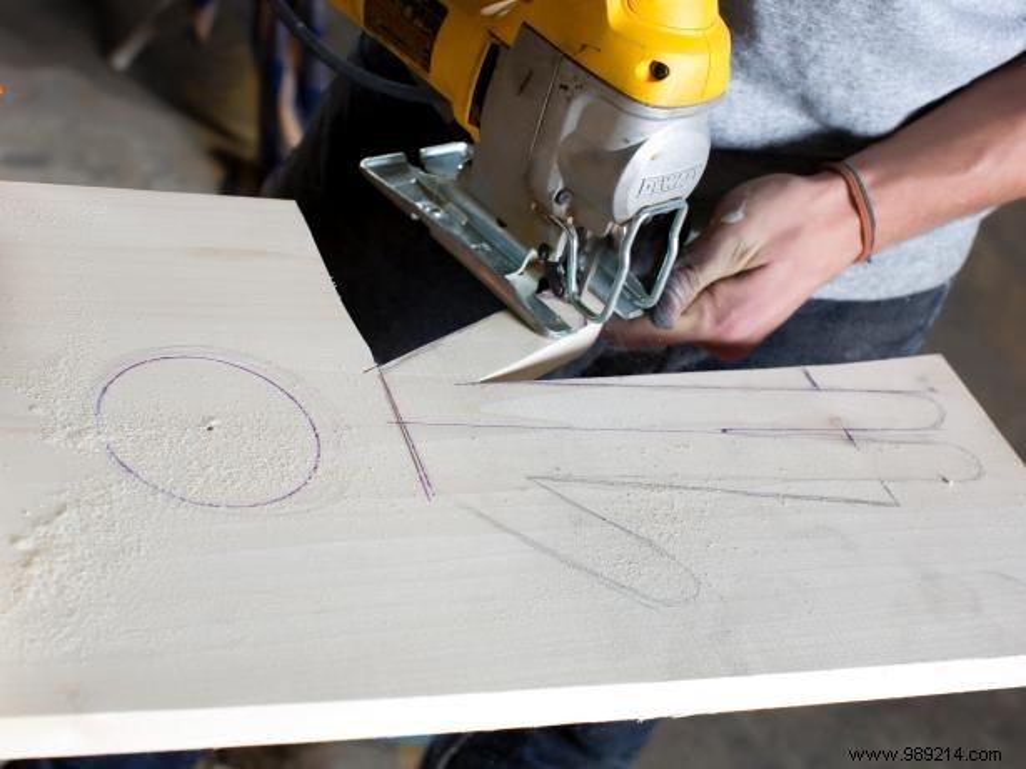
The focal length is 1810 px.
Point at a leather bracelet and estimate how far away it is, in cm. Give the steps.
Location: (858, 202)
Endpoints: (843, 160), (871, 254)
Size in the image = √((871 − 843)² + (254 − 160)²) = 98 px
Physical size ≈ 6.2 cm
Distance = focal length × physical size / size in the image = 1810 × 6.2 / 98 = 114.5 cm
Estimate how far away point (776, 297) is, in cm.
115.1
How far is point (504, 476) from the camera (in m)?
0.965
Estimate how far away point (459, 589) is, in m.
0.903
